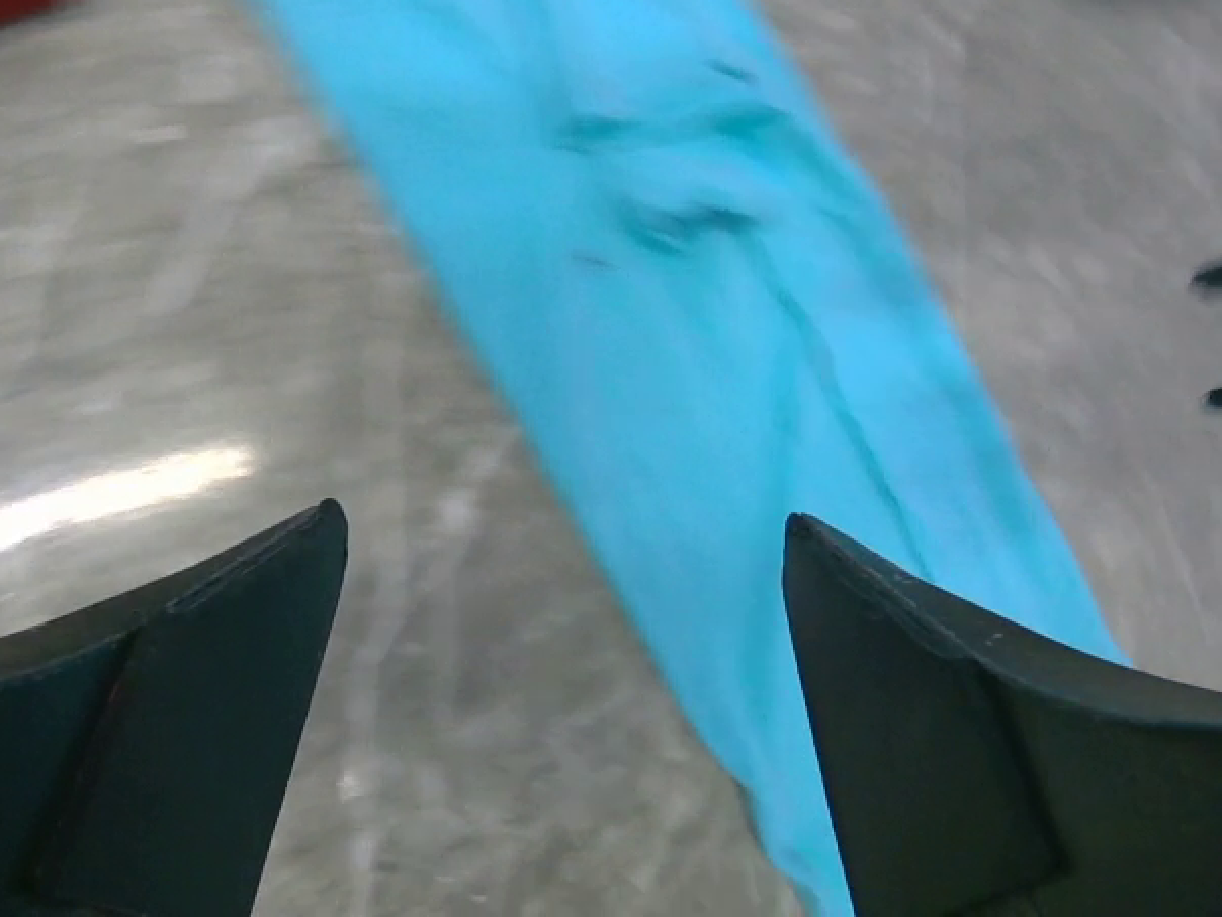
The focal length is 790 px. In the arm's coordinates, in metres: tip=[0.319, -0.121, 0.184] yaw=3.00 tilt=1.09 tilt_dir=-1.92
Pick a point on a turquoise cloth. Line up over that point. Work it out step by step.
Turquoise cloth: at (701, 310)
Going straight down, the gripper lands at: (417, 549)
Error right in the picture ≈ 0.120 m
Error up in the picture ≈ 0.110 m
Picture right, in the arm's axes = (cos(yaw), sin(yaw)) = (cos(3.00), sin(3.00)) = (-0.990, 0.141)
Picture up, in the arm's axes = (-sin(yaw), cos(yaw)) = (-0.141, -0.990)
Move = error right × picture right + error up × picture up = 0.120 × (-0.990, 0.141) + 0.110 × (-0.141, -0.990) = (-0.134, -0.092) m
New position = tip + move = (0.319, -0.121) + (-0.134, -0.092) = (0.185, -0.213) m
Distance to move = √((-0.134)² + (-0.092)²) = 0.163 m
Lined up before moving (within 0.02 m)? 0.163 ≥ 0.02, so no
